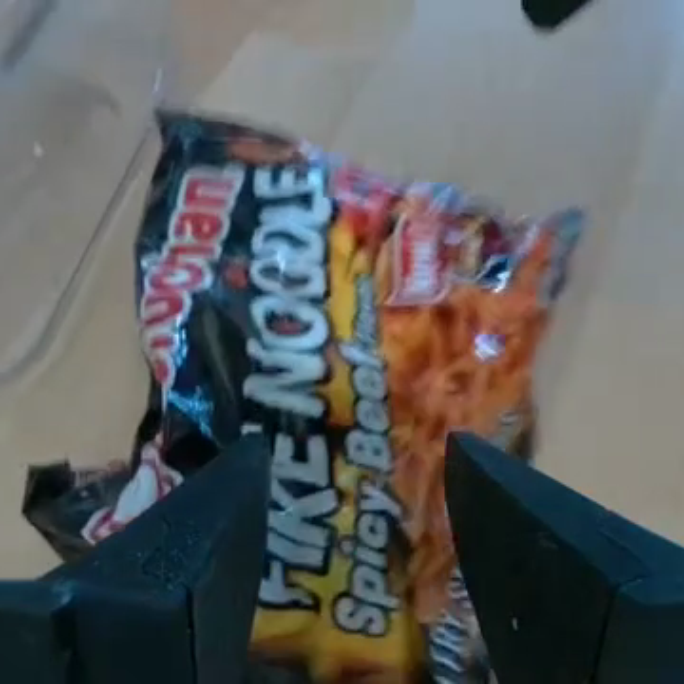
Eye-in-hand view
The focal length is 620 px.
What is the remaining forward travel for the fingers to reach the black Fire Noodle packet at (331, 380)? Roughly is fine. -> 2 cm
